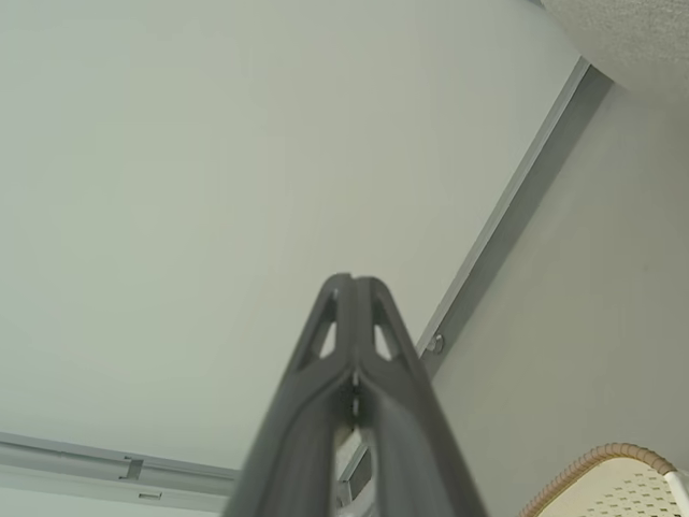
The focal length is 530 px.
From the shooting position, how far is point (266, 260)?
79.3 cm

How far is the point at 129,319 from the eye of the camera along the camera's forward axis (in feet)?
2.70

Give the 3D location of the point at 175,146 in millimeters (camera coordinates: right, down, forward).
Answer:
(-222, -147, 688)

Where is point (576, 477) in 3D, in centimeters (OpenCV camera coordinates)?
(19.1, 18.1, 43.8)

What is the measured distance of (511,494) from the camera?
708 millimetres

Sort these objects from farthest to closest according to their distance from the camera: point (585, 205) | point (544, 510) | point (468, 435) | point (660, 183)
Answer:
point (468, 435), point (585, 205), point (660, 183), point (544, 510)

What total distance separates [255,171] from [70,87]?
0.25 m

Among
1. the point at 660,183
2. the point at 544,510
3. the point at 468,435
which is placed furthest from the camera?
the point at 468,435

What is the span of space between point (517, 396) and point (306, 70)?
1.734ft

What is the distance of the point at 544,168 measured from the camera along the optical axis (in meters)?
0.76

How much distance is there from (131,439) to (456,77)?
2.670 ft

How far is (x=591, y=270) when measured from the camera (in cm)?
68.2

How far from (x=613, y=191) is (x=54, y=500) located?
889mm

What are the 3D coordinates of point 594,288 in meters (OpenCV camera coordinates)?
(0.315, 0.038, 0.667)

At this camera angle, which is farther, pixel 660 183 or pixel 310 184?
pixel 310 184

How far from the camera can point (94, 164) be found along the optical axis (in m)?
0.69

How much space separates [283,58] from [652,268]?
0.49 meters

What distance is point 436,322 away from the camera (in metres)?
0.88

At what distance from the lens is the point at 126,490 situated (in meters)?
0.81

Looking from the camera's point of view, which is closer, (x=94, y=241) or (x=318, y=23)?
(x=318, y=23)

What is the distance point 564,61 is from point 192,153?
0.50 metres

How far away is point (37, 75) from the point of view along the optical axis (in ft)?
2.04
